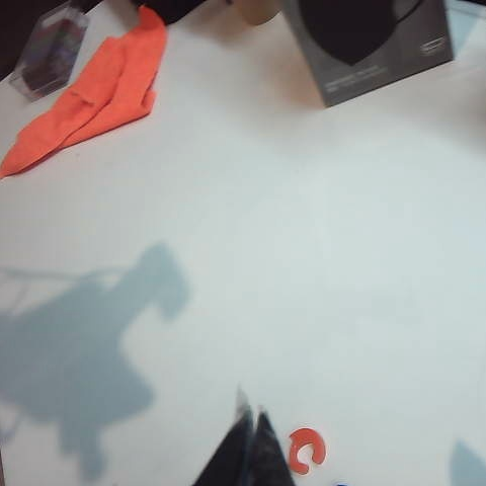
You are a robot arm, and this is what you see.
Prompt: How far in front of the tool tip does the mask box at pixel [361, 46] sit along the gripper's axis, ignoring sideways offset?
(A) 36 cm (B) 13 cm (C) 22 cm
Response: A

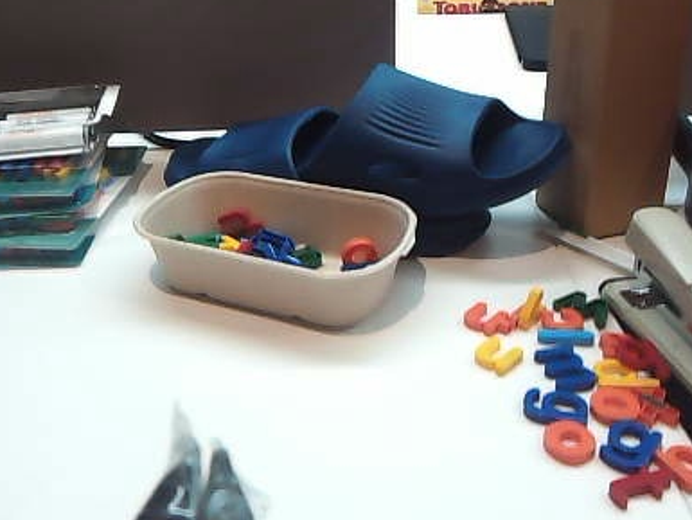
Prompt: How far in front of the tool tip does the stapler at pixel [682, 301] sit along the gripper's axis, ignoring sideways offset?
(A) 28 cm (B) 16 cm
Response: A

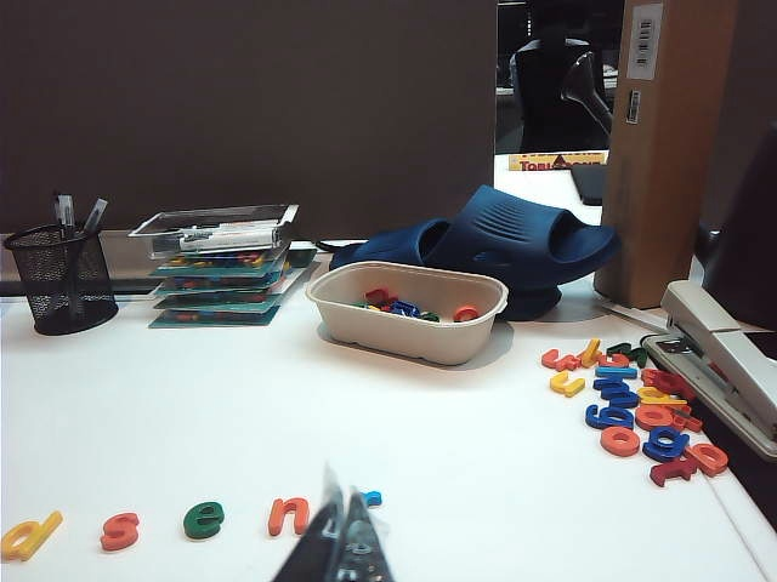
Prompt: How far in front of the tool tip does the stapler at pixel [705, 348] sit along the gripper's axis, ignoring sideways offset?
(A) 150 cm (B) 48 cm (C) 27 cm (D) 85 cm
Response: C

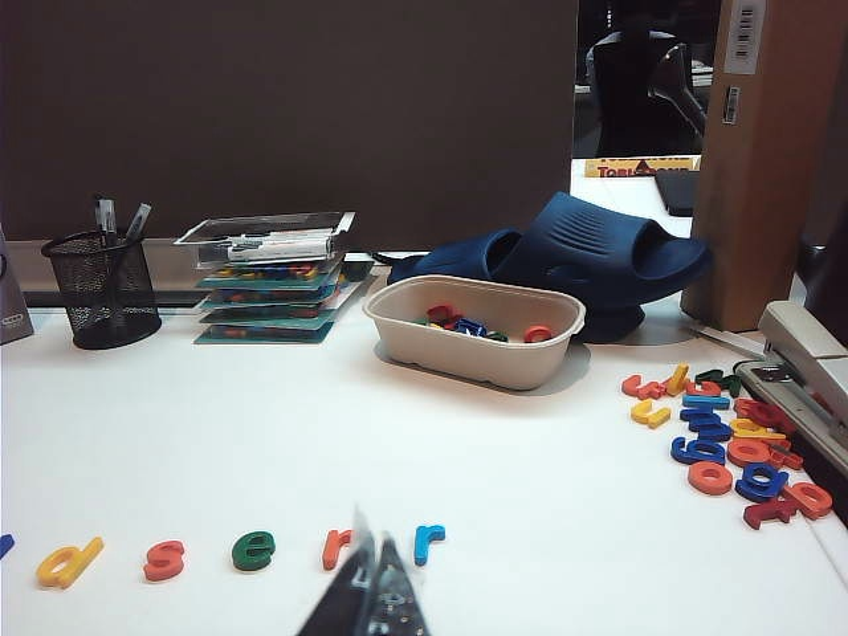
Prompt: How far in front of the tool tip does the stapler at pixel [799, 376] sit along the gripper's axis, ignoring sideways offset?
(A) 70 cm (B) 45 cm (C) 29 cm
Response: C

